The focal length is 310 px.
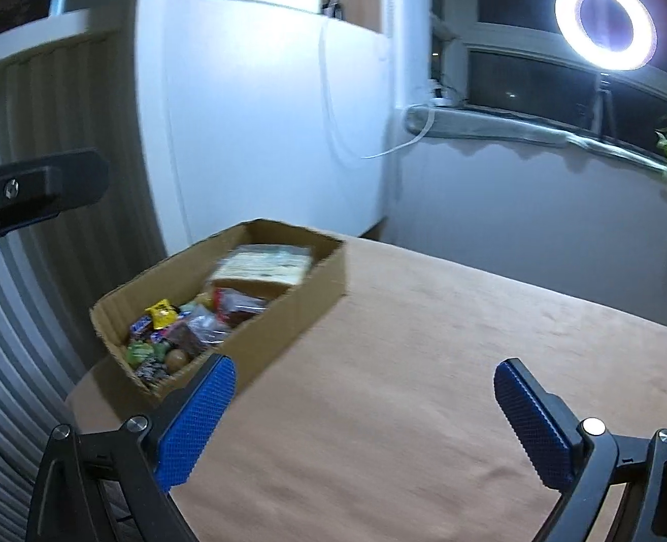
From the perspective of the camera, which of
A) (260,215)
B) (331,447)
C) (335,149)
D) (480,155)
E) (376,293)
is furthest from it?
(480,155)

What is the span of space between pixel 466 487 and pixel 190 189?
42.2 cm

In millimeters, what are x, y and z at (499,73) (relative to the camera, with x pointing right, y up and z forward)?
(760, 940, 1105)

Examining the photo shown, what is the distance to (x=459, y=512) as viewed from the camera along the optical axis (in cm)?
14.8

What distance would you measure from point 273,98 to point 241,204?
17.5 centimetres

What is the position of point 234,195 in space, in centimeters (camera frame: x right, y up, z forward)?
(-14.5, 10.9, 43.2)

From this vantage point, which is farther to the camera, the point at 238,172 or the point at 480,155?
the point at 480,155

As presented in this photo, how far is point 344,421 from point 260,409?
0.231 ft

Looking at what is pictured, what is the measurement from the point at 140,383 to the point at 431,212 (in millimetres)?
803

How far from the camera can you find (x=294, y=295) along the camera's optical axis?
10.82 inches

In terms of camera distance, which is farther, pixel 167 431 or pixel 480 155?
pixel 480 155

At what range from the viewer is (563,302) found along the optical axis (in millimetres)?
325

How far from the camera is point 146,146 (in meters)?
0.28

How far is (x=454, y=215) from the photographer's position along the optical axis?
0.80 metres

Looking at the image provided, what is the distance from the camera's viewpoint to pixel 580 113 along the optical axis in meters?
0.96

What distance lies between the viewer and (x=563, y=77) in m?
0.93

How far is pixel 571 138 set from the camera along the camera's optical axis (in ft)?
1.72
